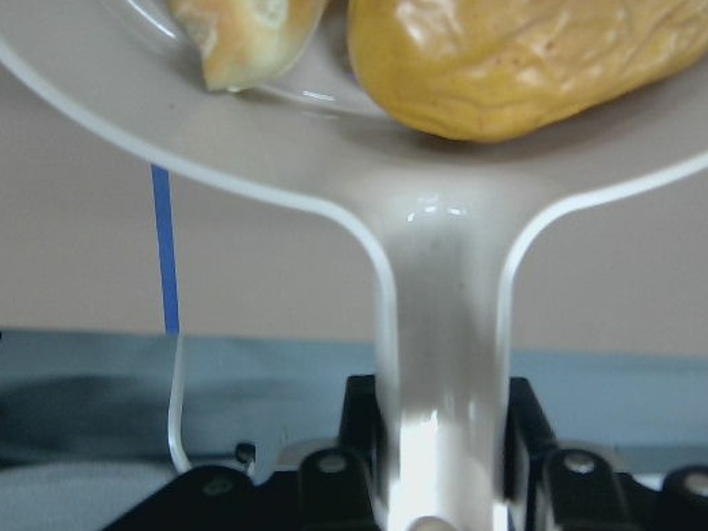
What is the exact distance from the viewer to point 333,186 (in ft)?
0.48

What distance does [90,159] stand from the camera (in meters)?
0.38

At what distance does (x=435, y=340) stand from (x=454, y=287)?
0.042 ft

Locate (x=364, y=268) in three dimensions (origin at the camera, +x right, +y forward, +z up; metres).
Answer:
(0.008, 0.440, -0.002)

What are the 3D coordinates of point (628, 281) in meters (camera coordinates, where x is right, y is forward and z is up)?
(0.204, 0.460, -0.012)

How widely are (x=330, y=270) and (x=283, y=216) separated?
0.05m

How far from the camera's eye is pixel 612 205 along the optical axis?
1.392 feet

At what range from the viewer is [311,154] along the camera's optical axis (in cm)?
16.0

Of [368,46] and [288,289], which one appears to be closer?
[368,46]

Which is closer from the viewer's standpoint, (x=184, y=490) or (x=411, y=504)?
(x=184, y=490)

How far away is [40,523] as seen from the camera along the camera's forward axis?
1211mm

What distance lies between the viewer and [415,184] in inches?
6.03

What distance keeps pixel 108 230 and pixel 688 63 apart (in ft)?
1.14

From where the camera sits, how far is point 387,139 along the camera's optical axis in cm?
17.6

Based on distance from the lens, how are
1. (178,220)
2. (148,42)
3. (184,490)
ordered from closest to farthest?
(184,490), (148,42), (178,220)

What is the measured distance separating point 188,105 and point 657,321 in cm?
43.5

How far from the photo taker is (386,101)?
0.17 m

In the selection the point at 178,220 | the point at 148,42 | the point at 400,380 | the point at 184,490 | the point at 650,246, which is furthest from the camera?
the point at 650,246

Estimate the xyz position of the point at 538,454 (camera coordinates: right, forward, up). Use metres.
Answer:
(0.034, 0.116, -0.035)

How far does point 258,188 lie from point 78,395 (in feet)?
5.13

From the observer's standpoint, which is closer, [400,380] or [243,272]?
[400,380]

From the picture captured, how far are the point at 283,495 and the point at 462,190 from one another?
0.08 m

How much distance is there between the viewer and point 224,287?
441 mm
